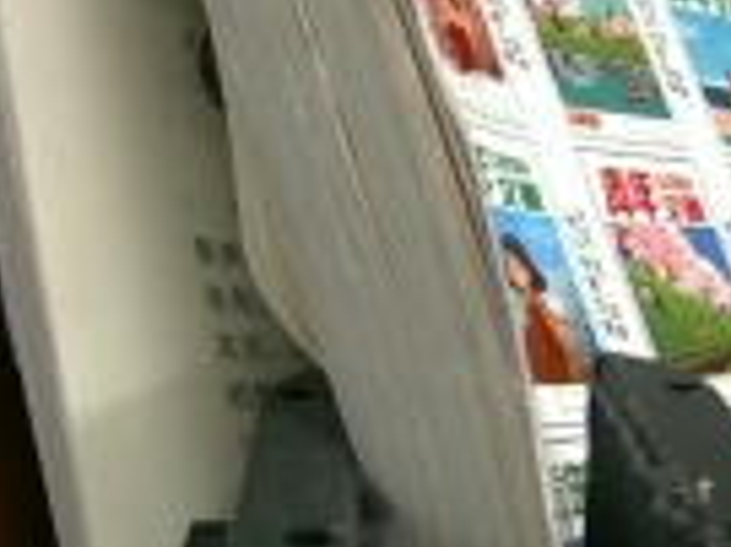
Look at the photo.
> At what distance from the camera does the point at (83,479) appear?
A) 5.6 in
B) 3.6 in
B
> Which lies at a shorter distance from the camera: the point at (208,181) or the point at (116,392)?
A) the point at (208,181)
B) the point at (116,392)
B
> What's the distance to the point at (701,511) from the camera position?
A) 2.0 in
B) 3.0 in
B
